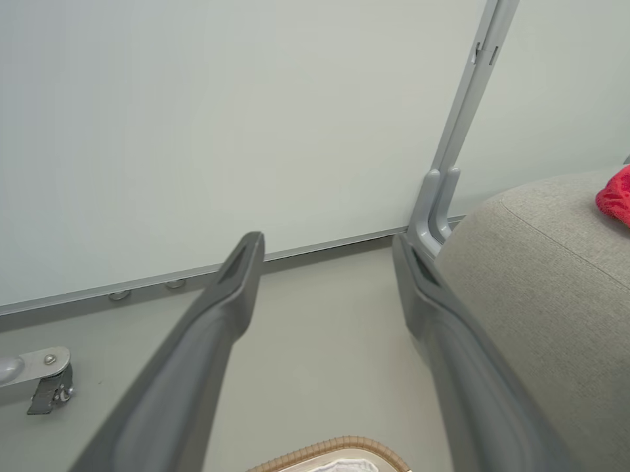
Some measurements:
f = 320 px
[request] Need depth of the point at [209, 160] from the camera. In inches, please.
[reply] Approximately 19.1 in.
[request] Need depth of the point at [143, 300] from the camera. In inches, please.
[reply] Approximately 24.6 in.
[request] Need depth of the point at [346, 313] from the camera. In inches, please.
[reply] Approximately 25.9 in.
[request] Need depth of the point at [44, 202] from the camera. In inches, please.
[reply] Approximately 16.6 in.
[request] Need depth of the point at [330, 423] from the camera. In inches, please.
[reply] Approximately 19.3 in.
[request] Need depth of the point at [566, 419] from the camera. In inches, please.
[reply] Approximately 14.2 in.
